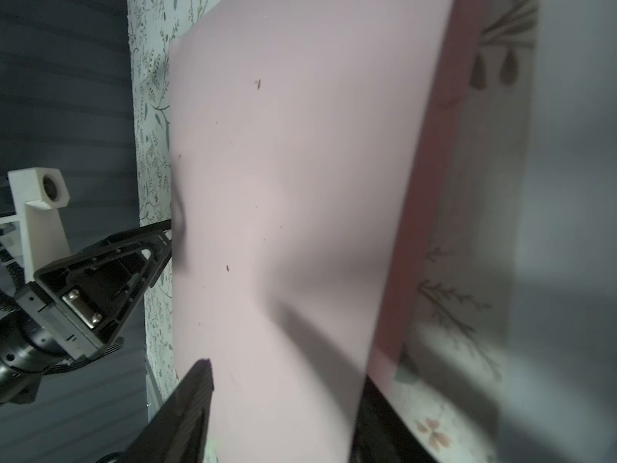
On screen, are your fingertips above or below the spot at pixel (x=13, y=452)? The fingertips appear above the spot at pixel (x=13, y=452) in the image.
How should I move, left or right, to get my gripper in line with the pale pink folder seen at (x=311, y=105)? The answer is right.
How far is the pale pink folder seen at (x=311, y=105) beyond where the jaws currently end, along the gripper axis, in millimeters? Close to 25 mm.
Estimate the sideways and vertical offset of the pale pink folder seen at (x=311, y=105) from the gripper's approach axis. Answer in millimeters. The gripper should go 12 mm right and 83 mm up.
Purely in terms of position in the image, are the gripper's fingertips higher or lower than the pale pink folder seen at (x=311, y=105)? In the image, the gripper's fingertips appear lower than the pale pink folder seen at (x=311, y=105).
